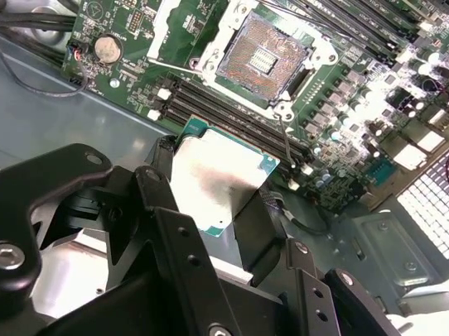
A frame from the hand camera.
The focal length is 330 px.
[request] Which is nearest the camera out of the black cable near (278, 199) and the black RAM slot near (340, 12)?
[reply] The black RAM slot is closer to the camera.
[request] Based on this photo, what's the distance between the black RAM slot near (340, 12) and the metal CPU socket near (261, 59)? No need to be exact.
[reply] About 6 cm.
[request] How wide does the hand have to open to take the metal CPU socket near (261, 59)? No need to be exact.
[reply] Just about 6 cm.
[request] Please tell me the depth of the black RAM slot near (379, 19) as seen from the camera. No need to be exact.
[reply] 24 cm, roughly.
